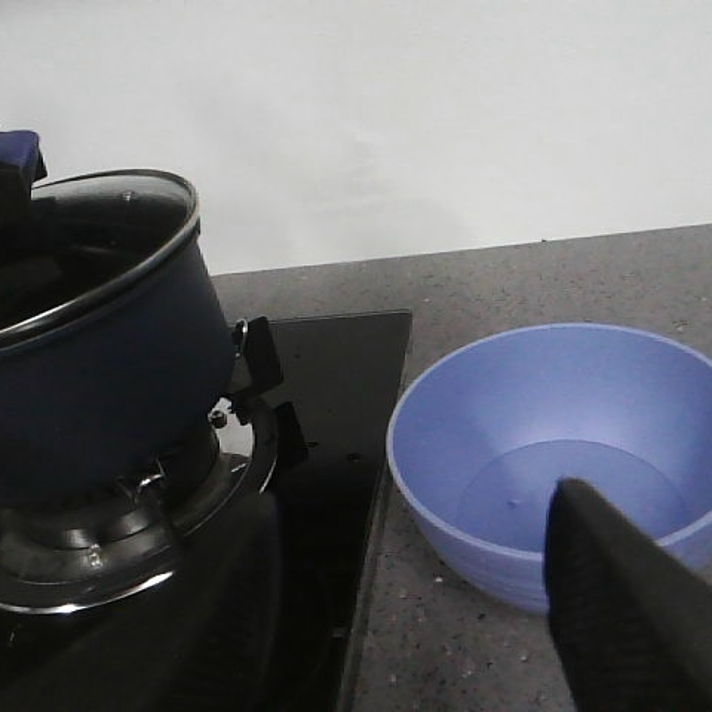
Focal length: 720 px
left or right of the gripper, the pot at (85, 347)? Going by the photo, left.
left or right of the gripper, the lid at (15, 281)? Going by the photo, left.
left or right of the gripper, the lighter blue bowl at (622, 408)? Going by the photo, right.
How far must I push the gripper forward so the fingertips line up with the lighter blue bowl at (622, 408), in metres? 0.23 metres forward.
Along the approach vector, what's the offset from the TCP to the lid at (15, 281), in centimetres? It's 26 centimetres.
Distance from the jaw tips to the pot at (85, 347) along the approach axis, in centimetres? Around 18 centimetres to go.
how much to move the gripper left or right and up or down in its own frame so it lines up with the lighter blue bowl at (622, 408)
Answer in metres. Move 0.11 metres right and 0.09 metres down.
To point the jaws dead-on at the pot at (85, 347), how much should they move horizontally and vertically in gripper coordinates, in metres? You'd move 0.13 metres left and 0.04 metres down.
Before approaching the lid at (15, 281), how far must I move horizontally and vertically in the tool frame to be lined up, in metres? It's 0.20 metres left and 0.03 metres down.
